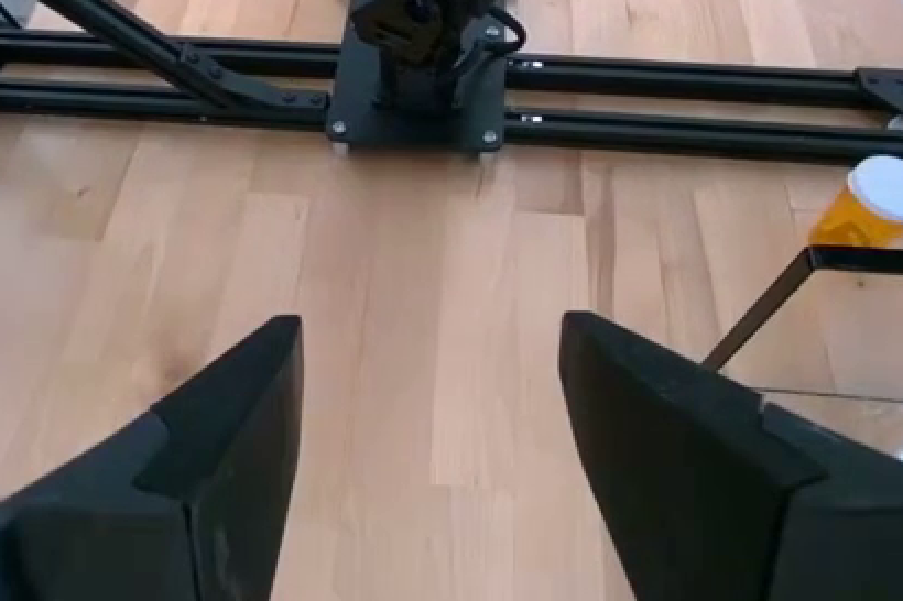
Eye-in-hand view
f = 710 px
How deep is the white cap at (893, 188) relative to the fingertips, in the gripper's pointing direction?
11.6 inches
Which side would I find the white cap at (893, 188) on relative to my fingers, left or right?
right
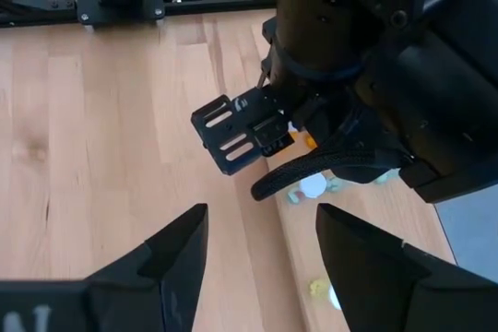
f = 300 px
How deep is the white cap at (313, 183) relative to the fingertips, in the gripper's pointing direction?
7.2 inches
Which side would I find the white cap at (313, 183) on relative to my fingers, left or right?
right
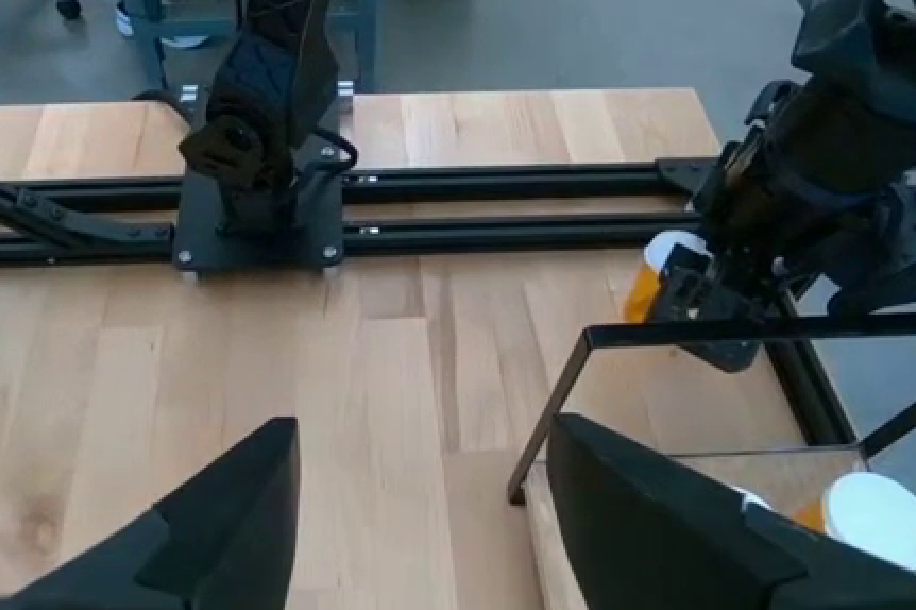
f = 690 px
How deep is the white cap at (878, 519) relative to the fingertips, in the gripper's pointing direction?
6.3 inches
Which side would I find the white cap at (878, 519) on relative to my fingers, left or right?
right
